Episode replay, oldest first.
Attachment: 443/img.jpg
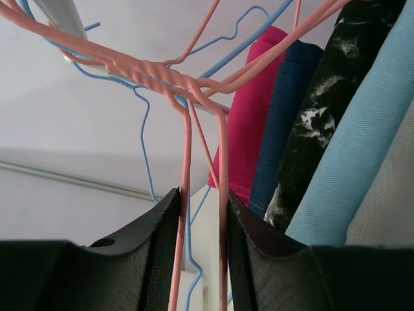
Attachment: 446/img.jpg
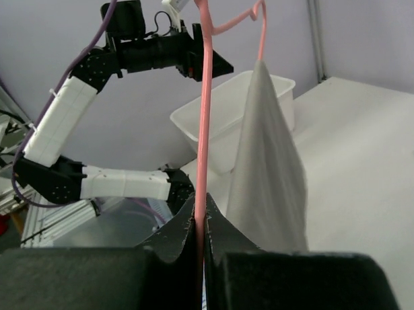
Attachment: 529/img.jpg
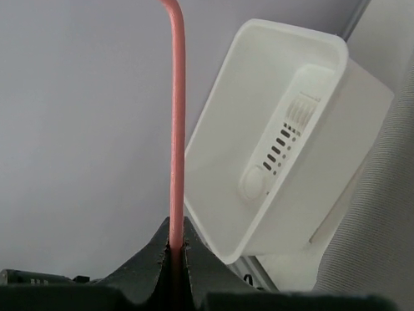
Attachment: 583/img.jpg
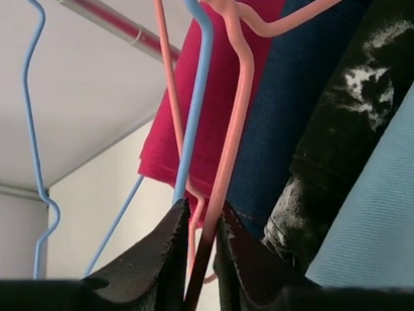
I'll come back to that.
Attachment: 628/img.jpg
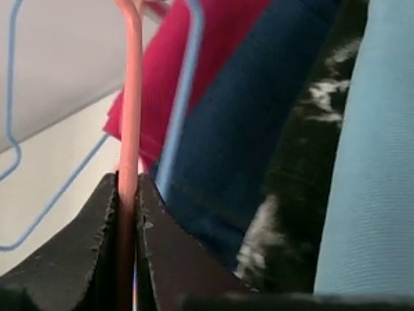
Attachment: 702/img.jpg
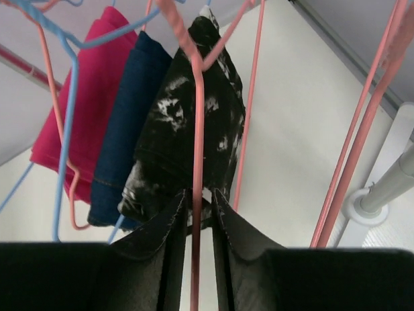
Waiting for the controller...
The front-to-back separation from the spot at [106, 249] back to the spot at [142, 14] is 526 mm.
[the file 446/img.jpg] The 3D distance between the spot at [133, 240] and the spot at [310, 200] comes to 484 mm.
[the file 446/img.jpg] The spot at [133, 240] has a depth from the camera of 734 mm.
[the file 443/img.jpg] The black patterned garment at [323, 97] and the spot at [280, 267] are 195 mm apart.
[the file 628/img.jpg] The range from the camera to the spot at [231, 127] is 370 mm.
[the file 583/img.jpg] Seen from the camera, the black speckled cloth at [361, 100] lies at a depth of 209 mm.
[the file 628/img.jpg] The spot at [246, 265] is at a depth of 290 mm.
